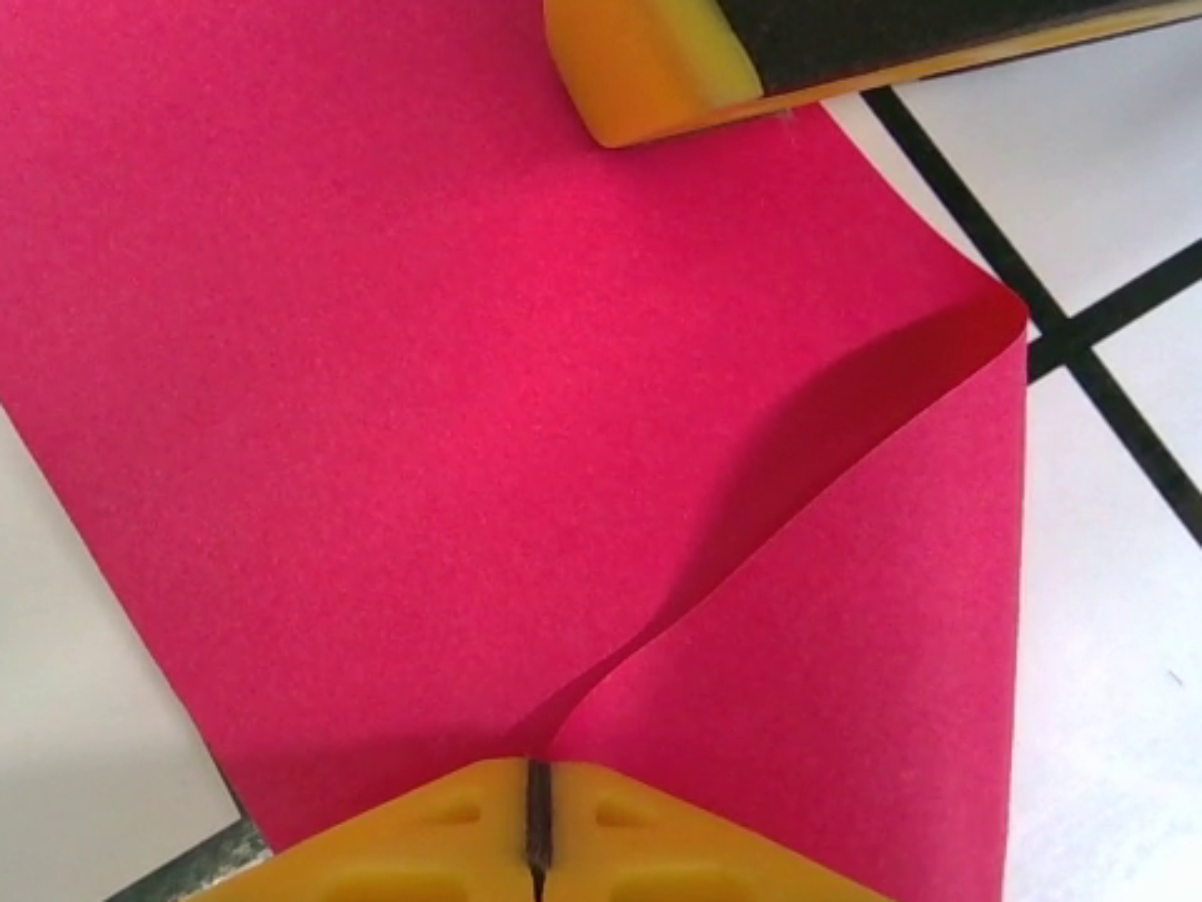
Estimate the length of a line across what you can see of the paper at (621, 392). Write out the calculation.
Real span ≈ 9.7 cm
Opposite edges: (163, 670), (917, 213)
Span in pixels = √((917 − 163)² + (670 − 213)²) = 882 px
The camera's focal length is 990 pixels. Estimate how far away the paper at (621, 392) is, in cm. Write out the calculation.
Distance from the camera = focal length × real span ÷ span in pixels = 990 × 9.7 ÷ 882 = 10.9 cm
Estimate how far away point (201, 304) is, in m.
0.109
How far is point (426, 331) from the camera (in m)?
0.109
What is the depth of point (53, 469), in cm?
10.5
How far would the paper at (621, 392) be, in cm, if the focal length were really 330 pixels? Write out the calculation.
Distance from the camera = focal length × real span ÷ span in pixels = 330 × 9.7 ÷ 882 = 3.6 cm
